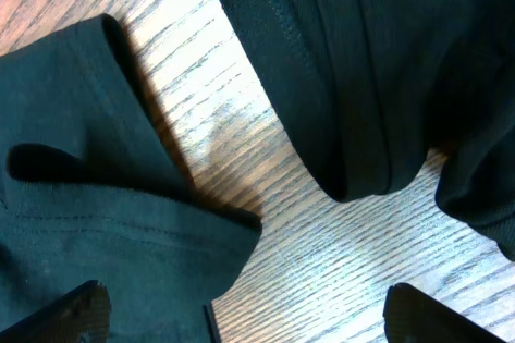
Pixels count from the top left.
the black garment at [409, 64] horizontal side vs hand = right
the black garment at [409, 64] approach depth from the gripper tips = 2.1 inches
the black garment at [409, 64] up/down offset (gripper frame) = 2.1 inches up
